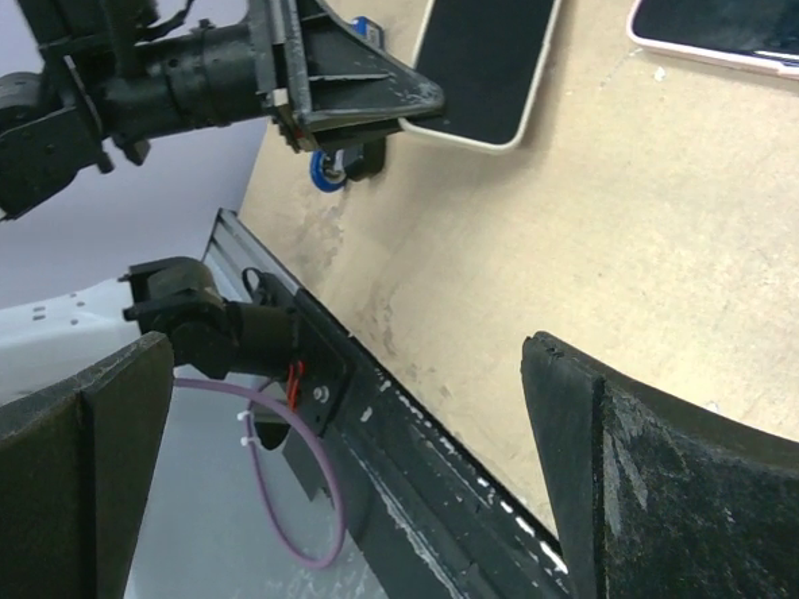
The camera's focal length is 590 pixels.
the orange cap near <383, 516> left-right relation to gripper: orange cap not visible
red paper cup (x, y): no red paper cup visible
